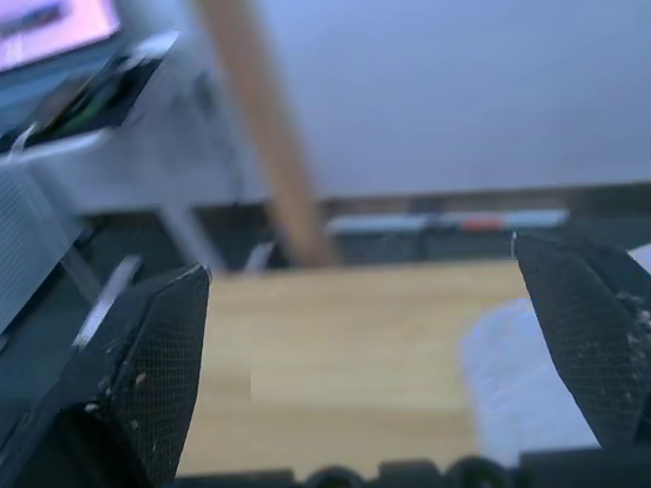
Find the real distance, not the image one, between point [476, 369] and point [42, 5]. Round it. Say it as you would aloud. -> One hundred twenty centimetres
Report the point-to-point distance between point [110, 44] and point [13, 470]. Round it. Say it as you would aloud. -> One hundred fifteen centimetres
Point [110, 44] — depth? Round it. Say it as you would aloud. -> One hundred two centimetres
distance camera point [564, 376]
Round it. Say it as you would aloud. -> Nine centimetres
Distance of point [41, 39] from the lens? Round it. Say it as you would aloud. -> One hundred six centimetres
